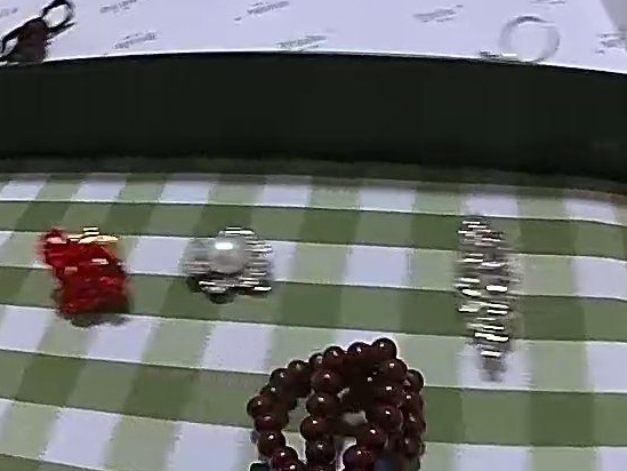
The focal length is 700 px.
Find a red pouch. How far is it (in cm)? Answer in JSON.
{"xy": [87, 272], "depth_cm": 15.9}
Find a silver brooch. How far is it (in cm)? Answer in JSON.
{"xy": [487, 278], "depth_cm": 16.6}
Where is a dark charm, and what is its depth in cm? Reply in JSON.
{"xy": [27, 38], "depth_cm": 26.3}
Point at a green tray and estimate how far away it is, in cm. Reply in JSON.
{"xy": [250, 106], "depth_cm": 19.2}
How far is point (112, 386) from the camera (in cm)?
15.1
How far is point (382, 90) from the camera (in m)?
0.182
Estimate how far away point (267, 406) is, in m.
0.140
